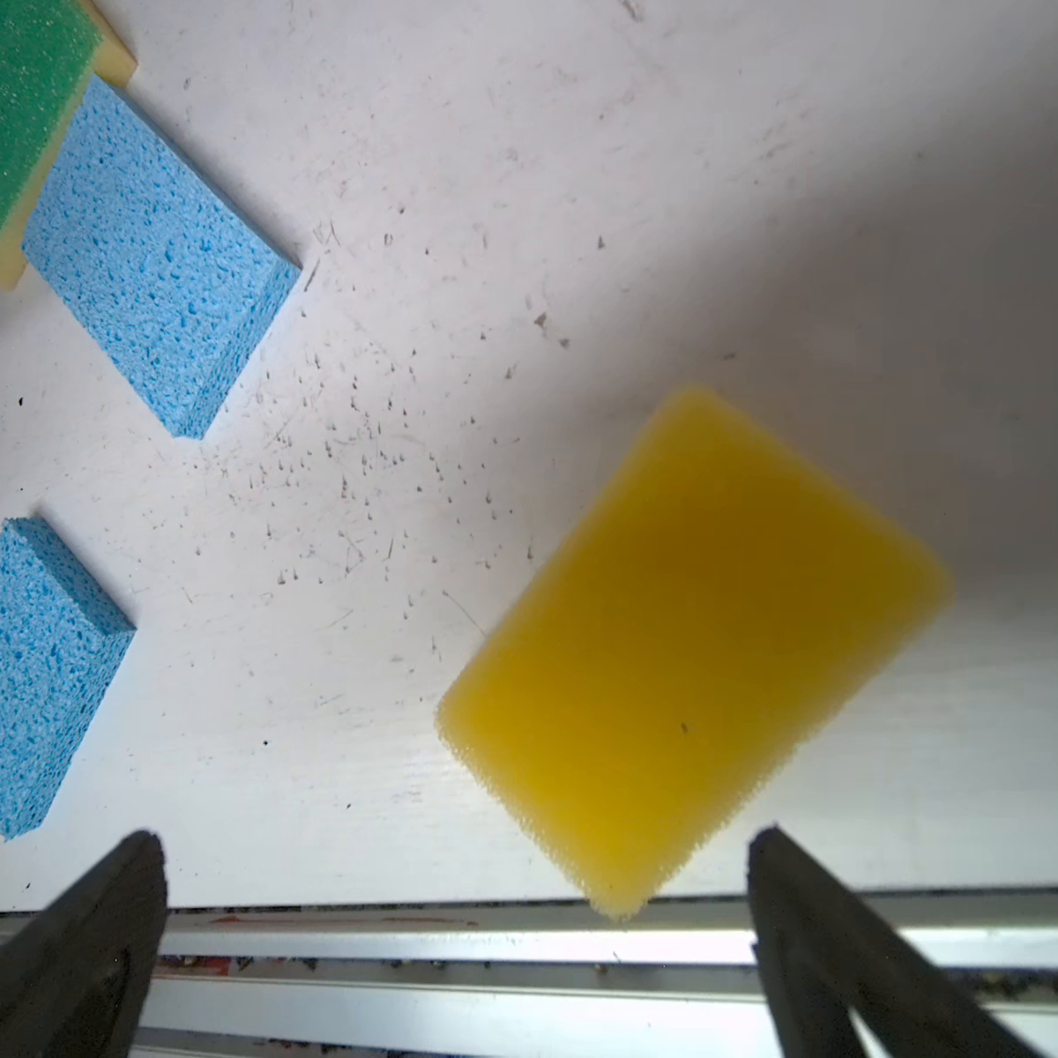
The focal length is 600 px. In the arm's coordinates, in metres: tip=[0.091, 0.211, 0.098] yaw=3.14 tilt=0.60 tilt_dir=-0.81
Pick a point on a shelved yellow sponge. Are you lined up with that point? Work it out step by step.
Shelved yellow sponge: pixel (727, 597)
Going straight down, the gripper lands at: (560, 718)
Error right in the image ≈ 0.039 m
Error up in the image ≈ 0.032 m
Image right, in the arm's axes = (cos(yaw), sin(yaw)) = (cos(3.14), sin(3.14)) = (-1.000, 0.002)
Image up, in the arm's axes = (-sin(yaw), cos(yaw)) = (-0.002, -1.000)
Move = error right * image right + error up * image up = 0.039 * (-1.000, 0.002) + 0.032 * (-0.002, -1.000) = (-0.039, -0.032) m
New position = tip + move = (0.091, 0.211) + (-0.039, -0.032) = (0.052, 0.179) m
Distance to move = sqrt((-0.039)^2 + (-0.032)^2) = 0.050 m
Lined up (within 0.02 m)? 0.050 >= 0.02, so no
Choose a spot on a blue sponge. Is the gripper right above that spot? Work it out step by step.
Blue sponge: pixel (45, 637)
Going straight down, the gripper lands at: (560, 718)
Error right in the image ≈ -0.228 m
Error up in the image ≈ -0.002 m
Image right, in the arm's axes = (cos(yaw), sin(yaw)) = (cos(3.14), sin(3.14)) = (-1.000, 0.002)
Image up, in the arm's axes = (-sin(yaw), cos(yaw)) = (-0.002, -1.000)
Move = error right * image right + error up * image up = -0.228 * (-1.000, 0.002) + (-0.002) * (-0.002, -1.000) = (0.228, 0.002) m
New position = tip + move = (0.091, 0.211) + (0.228, 0.002) = (0.319, 0.213) m
Distance to move = sqrt(0.228^2 + 0.002^2) = 0.228 m
Lined up (within 0.02 m)? 0.228 >= 0.02, so no
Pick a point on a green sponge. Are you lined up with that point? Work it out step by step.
Green sponge: pixel (33, 49)
Going straight down, the gripper lands at: (560, 718)
Error right in the image ≈ -0.212 m
Error up in the image ≈ 0.219 m
Image right, in the arm's axes = (cos(yaw), sin(yaw)) = (cos(3.14), sin(3.14)) = (-1.000, 0.002)
Image up, in the arm's axes = (-sin(yaw), cos(yaw)) = (-0.002, -1.000)
Move = error right * image right + error up * image up = -0.212 * (-1.000, 0.002) + 0.219 * (-0.002, -1.000) = (0.212, -0.219) m
New position = tip + move = (0.091, 0.211) + (0.212, -0.219) = (0.303, -0.008) m
Distance to move = sqrt(0.212^2 + (-0.219)^2) = 0.305 m
Lined up (within 0.02 m)? 0.305 >= 0.02, so no
